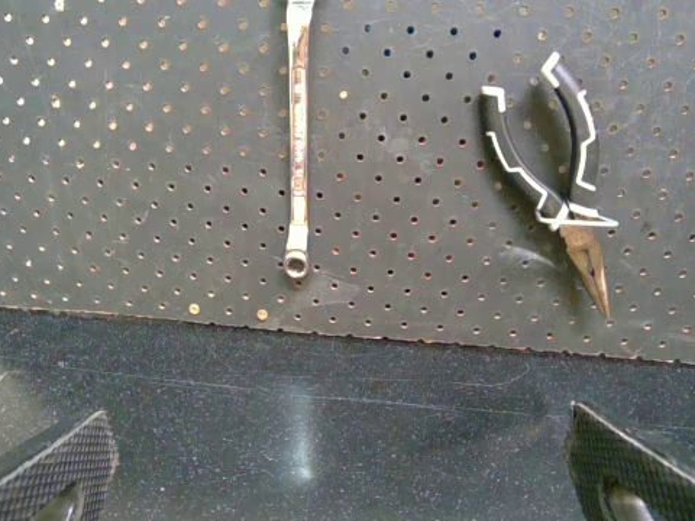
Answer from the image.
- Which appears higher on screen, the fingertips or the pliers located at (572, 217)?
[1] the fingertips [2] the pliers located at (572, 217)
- [2]
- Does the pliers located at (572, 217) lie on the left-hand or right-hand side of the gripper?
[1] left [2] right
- [2]
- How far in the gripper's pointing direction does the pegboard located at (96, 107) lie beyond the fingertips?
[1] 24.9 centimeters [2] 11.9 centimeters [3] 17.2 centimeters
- [1]
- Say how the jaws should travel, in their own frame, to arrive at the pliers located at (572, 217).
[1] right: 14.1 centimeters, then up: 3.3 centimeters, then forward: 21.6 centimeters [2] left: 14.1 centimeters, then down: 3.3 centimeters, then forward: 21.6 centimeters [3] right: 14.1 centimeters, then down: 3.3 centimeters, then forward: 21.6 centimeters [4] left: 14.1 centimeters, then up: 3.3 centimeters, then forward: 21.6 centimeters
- [3]
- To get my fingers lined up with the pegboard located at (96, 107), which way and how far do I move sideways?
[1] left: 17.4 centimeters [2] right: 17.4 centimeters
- [1]
